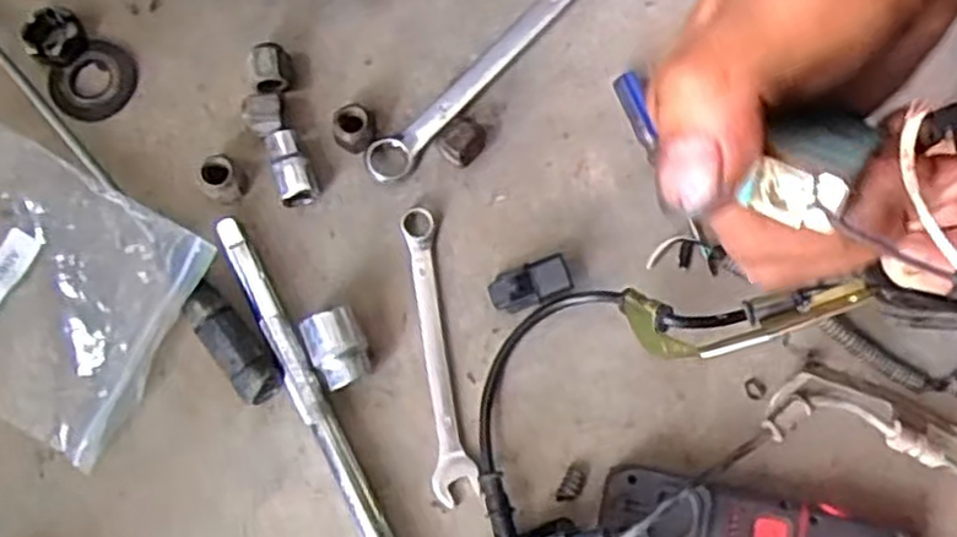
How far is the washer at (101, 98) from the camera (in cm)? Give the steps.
Opposite edges: (47, 80), (138, 80)
True size across the line of sight ≈ 5.1 cm
Size in the image = 138 - 47 = 91 px
Focal length ≈ 850 px
Distance = focal length × true size / size in the image = 850 × 5.1 / 91 = 47.6 cm
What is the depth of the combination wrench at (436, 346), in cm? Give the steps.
Opposite edges: (415, 207), (454, 506)
True size across the line of sight ≈ 15.8 cm
Size in the image = √((454 - 415)² + (506 - 207)²) = 302 px
Distance = focal length × true size / size in the image = 850 × 15.8 / 302 = 44.5 cm
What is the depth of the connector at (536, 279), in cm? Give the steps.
Opposite edges: (490, 299), (568, 270)
True size across the line of sight ≈ 4.4 cm
Size in the image = √((568 - 490)² + (299 - 270)²) = 83 px
Distance = focal length × true size / size in the image = 850 × 4.4 / 83 = 45.1 cm
